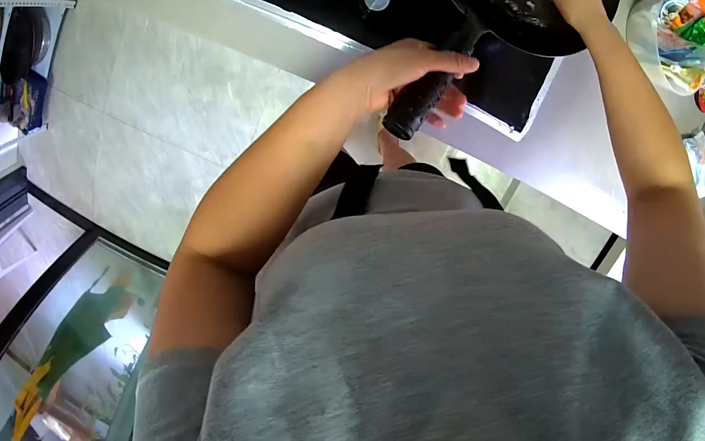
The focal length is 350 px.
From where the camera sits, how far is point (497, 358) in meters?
0.168

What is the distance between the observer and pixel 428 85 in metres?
0.333

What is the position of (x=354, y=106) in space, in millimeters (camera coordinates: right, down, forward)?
(0, -106, 311)

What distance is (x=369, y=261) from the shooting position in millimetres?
218

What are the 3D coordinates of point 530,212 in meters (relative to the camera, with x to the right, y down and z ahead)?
(0.655, -0.020, 1.158)

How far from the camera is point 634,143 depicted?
0.264 m

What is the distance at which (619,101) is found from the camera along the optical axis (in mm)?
272

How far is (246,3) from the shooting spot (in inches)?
18.35

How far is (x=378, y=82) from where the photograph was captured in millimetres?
305

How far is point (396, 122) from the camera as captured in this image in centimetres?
33.9

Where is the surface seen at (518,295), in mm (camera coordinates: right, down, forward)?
(101, 49, 192)

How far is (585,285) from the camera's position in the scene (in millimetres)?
188
